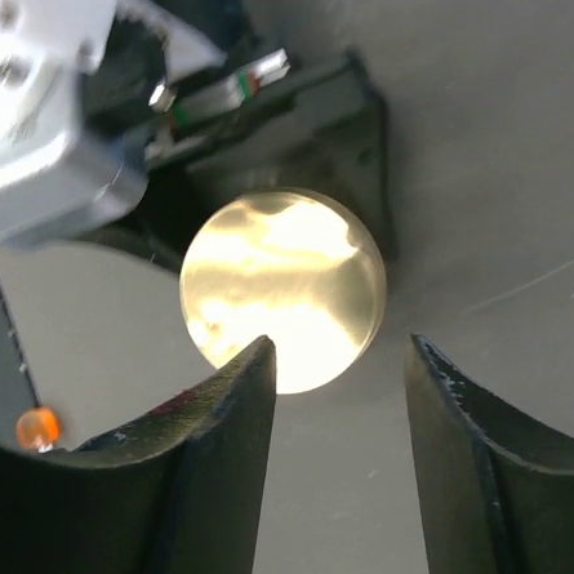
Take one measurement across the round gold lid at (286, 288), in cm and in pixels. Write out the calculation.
Physical size ~ 8.3 cm
Edge pixels: (189, 249), (378, 326)
Size in pixels = sqrt((378 - 189)**2 + (326 - 249)**2) = 204 px
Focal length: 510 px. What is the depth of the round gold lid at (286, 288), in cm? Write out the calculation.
Distance from the camera = focal length * physical size / size in pixels = 510 * 8.3 / 204 = 20.8 cm
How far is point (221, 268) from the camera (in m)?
0.205
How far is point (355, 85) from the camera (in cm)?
14.9
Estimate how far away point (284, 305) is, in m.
0.202
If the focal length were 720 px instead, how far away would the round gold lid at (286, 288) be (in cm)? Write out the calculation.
Distance from the camera = focal length * physical size / size in pixels = 720 * 8.3 / 204 = 29.3 cm
